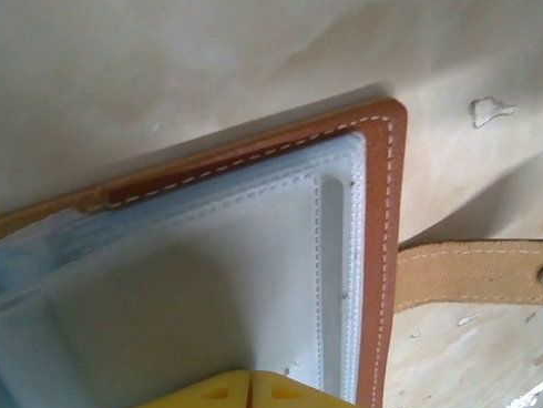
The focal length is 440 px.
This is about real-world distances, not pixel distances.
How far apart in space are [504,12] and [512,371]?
166mm

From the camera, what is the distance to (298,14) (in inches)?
2.79

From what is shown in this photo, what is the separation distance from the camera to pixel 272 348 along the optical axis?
3.71 inches

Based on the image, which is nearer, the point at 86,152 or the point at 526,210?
the point at 86,152

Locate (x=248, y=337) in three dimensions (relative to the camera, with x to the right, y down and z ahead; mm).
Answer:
(-5, 28, 89)

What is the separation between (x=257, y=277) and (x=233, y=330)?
0.012m

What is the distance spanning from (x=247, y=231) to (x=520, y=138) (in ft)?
0.267

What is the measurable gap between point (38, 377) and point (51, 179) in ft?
0.109

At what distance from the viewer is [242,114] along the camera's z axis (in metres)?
0.073

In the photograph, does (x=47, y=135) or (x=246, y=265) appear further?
(x=246, y=265)

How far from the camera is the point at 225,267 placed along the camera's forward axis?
79mm

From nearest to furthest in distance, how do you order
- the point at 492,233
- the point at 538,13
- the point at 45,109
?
the point at 45,109 → the point at 538,13 → the point at 492,233

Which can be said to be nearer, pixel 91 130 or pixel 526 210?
pixel 91 130

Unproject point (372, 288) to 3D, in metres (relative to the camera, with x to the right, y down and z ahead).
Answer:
(0.024, 0.021, 0.106)

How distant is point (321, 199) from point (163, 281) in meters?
0.033

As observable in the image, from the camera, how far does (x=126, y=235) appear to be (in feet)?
0.220

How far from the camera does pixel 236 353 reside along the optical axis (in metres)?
0.089

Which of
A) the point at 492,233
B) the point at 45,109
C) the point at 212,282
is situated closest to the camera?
the point at 45,109

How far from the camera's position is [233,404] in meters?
0.072

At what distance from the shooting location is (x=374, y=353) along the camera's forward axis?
0.120 metres

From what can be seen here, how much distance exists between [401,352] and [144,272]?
98 millimetres

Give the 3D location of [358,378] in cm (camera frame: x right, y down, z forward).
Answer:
(2.5, 4.9, 12.2)

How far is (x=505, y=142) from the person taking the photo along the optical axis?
114 millimetres
